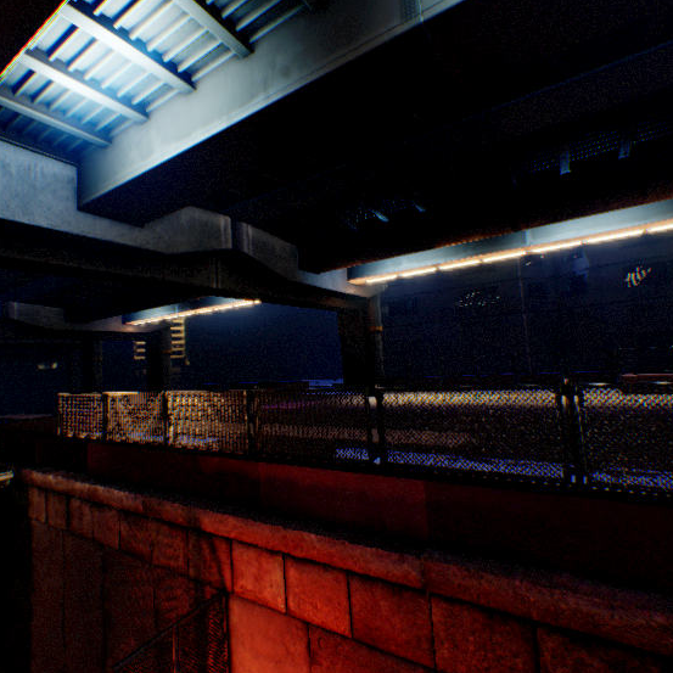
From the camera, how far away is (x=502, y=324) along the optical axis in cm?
3543

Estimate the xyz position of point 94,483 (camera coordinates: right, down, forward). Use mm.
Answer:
(-5831, 3525, 9178)

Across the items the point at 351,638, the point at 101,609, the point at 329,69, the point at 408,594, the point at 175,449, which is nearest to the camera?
the point at 408,594

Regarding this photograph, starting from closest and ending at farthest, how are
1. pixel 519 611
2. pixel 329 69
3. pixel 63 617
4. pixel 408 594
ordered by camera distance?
1. pixel 519 611
2. pixel 408 594
3. pixel 329 69
4. pixel 63 617

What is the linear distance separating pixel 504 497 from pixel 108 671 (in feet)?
33.6

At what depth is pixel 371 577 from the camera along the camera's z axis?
18.5 ft

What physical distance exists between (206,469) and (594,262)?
34682 mm

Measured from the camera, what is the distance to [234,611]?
7033 millimetres

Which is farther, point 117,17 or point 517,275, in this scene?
point 517,275

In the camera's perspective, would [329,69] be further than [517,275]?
No

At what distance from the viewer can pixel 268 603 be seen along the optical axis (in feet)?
21.7

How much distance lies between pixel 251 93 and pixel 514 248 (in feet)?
55.3

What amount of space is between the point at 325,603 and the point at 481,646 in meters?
2.24

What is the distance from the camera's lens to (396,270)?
2377 centimetres

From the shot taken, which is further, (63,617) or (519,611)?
(63,617)

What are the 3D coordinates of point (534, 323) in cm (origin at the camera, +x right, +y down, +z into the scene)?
(1738, -126, 3519)

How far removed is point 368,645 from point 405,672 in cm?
57

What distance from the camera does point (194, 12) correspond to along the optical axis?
260 inches

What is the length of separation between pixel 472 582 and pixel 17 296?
1553 inches

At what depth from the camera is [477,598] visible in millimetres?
4778

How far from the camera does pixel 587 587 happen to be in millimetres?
4356

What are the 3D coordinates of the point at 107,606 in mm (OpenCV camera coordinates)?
(-5424, 6377, 9132)

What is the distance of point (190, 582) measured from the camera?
765cm
